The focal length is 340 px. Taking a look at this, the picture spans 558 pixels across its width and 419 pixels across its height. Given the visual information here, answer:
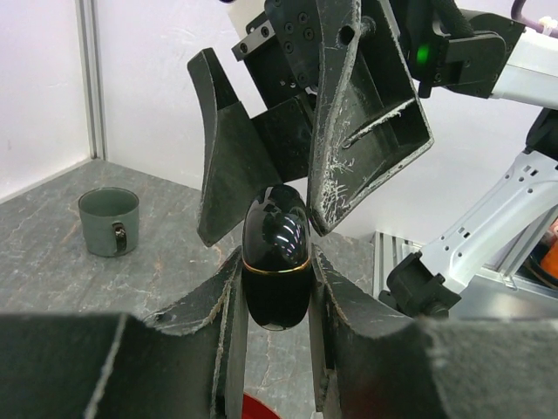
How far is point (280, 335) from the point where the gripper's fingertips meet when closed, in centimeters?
39.4

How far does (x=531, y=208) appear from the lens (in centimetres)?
39.4

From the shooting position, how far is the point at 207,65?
0.209 metres

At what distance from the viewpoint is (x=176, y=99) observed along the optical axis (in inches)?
30.13

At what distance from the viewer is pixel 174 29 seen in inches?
27.43

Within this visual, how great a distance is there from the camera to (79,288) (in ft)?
1.651

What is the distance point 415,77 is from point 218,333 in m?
0.257

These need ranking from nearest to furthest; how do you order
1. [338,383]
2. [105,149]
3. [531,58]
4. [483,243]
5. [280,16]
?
[338,383] → [280,16] → [531,58] → [483,243] → [105,149]

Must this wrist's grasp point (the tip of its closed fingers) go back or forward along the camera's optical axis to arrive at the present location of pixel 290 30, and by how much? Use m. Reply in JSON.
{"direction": "forward", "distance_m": 0.034}

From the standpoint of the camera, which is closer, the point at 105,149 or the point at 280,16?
the point at 280,16

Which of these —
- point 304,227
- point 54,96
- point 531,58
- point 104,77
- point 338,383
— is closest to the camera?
point 338,383

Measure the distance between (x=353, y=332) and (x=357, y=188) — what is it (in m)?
0.093

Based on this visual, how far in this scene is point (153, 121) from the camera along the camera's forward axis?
2.639 feet

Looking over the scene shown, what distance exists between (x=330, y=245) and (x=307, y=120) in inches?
21.33

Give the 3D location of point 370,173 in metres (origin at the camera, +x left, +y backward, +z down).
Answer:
(-0.039, -0.154, -0.017)

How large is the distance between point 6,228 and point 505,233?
76.0 cm

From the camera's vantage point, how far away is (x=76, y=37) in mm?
719

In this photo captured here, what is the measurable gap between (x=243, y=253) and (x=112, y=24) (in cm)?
81.3

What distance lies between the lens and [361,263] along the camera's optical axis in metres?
0.694

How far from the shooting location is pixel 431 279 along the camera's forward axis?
445 mm

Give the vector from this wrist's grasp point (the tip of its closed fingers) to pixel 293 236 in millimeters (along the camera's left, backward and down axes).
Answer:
(-5, 39, -10)

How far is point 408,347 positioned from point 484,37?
0.899ft

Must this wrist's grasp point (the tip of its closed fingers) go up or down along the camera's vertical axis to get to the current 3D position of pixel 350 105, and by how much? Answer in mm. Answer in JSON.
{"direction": "up", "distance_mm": 65}

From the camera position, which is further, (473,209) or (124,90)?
(124,90)

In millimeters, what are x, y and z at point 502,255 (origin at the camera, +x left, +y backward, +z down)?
(-485, -750, 98)

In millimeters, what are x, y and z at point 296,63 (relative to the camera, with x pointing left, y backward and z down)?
(-7, -191, -83)

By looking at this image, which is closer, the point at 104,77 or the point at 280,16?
the point at 280,16
